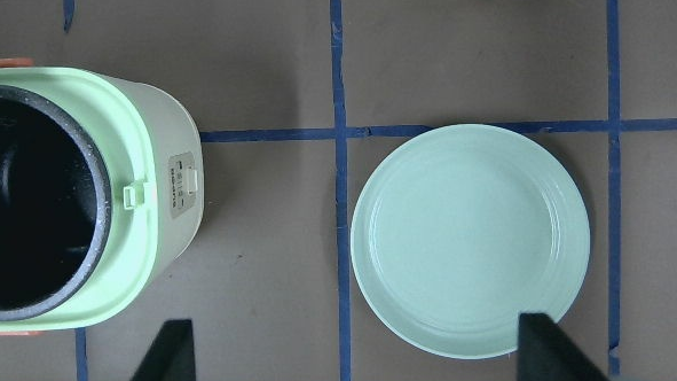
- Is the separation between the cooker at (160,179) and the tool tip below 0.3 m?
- Yes.
